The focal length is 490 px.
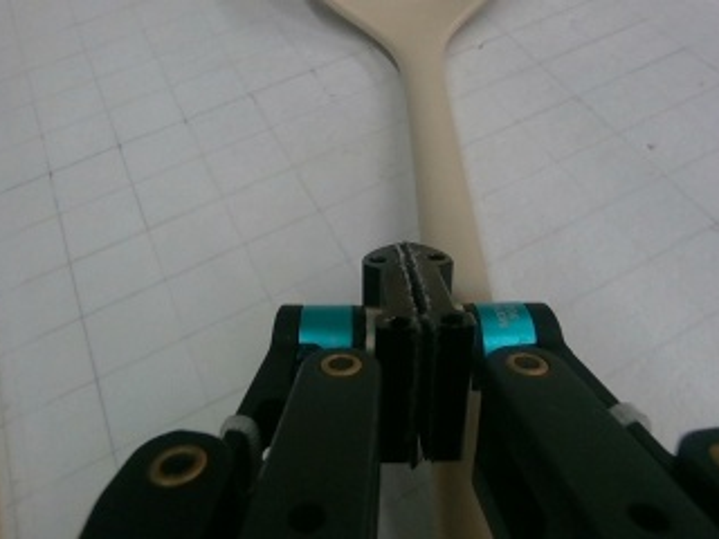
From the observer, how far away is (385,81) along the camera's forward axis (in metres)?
0.17

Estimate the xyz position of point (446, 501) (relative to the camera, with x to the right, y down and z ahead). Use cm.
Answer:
(1.6, 4.2, 8.8)

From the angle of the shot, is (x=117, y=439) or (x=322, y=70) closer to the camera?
(x=117, y=439)

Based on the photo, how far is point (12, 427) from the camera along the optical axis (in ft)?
0.38

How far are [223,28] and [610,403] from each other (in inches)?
7.42

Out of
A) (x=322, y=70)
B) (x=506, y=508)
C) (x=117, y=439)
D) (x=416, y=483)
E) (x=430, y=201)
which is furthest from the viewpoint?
(x=322, y=70)

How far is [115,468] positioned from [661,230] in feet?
0.50

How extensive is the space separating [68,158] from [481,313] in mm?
149

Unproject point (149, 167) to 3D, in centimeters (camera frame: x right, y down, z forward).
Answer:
(-6.8, -3.3, 15.7)

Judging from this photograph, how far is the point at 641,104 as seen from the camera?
156 millimetres

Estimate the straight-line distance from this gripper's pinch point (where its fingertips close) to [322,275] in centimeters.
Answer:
2.8

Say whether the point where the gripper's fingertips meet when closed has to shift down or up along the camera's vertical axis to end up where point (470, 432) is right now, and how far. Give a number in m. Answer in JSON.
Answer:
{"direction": "down", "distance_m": 0.020}

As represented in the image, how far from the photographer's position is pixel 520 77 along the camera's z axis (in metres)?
0.17

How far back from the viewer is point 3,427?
11.7 centimetres

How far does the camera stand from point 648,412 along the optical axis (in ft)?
0.37

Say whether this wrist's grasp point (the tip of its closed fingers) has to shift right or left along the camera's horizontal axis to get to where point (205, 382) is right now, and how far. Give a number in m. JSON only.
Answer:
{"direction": "left", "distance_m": 0.045}

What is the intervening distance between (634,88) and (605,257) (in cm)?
6.8

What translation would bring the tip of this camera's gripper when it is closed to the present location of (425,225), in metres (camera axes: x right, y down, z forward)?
(0.012, -0.019, 0.028)

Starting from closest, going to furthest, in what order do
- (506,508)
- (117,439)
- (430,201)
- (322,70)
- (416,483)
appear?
(506,508) → (416,483) → (117,439) → (430,201) → (322,70)

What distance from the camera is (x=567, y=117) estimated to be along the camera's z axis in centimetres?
15.5

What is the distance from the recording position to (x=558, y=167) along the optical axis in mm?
146

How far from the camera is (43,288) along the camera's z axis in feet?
0.45

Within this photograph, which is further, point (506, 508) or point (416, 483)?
point (416, 483)

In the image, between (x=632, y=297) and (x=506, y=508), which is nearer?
(x=506, y=508)

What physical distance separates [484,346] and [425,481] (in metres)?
0.03

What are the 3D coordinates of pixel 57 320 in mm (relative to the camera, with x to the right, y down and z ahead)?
(-82, 14, 131)

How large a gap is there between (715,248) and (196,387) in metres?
0.14
